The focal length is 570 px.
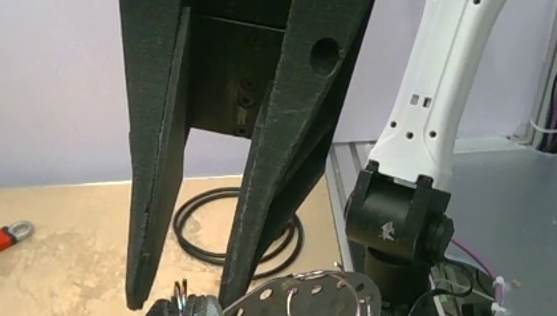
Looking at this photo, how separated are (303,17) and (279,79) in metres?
0.02

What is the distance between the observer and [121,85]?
0.77 meters

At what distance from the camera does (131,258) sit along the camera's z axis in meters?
0.15

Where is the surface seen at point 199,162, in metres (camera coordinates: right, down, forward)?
(-0.117, 0.007, 0.828)

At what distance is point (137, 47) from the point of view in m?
0.15

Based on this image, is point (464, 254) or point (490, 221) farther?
point (490, 221)

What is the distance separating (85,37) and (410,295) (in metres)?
0.51

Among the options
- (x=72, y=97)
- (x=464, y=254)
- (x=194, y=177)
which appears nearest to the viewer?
(x=464, y=254)

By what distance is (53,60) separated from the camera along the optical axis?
749 mm

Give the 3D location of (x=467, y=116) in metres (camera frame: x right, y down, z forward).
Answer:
(0.255, -0.055, 0.817)

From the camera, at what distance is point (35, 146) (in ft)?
2.69

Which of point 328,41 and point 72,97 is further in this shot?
point 72,97

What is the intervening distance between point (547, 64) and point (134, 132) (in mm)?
723

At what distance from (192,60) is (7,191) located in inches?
27.87

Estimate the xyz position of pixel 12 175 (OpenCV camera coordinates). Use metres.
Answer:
(-0.412, 0.027, 0.845)

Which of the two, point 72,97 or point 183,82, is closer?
point 183,82

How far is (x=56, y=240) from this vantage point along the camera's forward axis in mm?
682

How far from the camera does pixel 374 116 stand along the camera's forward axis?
821 millimetres

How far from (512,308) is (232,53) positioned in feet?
1.62

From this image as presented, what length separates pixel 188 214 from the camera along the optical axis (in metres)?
0.72

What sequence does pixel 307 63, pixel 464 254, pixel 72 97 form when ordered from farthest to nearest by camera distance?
pixel 72 97 → pixel 464 254 → pixel 307 63

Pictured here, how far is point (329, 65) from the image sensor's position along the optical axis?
15.5cm

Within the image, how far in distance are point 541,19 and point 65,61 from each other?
0.60 meters
